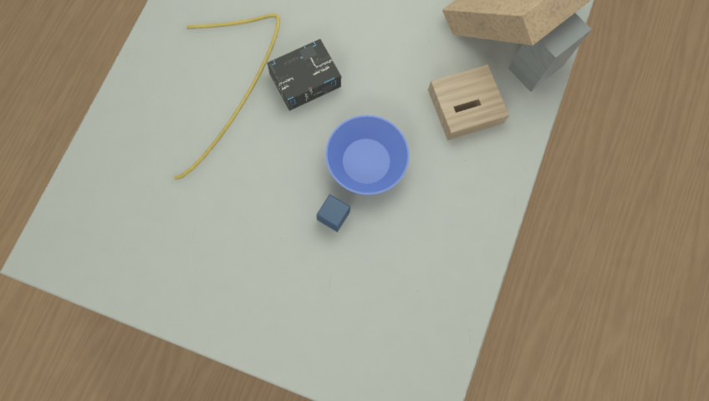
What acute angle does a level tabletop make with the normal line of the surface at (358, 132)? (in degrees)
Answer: 36
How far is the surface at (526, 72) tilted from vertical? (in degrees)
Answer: 0
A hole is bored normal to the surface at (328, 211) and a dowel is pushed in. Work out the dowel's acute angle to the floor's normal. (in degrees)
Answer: 0
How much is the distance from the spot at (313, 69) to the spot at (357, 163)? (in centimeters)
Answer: 14.0
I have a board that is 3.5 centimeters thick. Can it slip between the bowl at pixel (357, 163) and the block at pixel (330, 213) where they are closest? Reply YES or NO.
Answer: NO
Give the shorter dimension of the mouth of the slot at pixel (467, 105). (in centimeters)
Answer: 0.9
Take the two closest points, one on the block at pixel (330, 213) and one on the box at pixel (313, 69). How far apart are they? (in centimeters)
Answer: 14.0
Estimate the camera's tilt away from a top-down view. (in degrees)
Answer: 15
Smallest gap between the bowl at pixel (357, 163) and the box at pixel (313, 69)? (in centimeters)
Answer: 6.0
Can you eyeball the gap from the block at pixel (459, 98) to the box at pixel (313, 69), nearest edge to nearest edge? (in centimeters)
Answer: 12.3
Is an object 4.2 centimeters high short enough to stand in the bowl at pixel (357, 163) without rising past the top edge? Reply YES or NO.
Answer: NO
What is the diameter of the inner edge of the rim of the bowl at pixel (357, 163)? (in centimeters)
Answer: 10.5
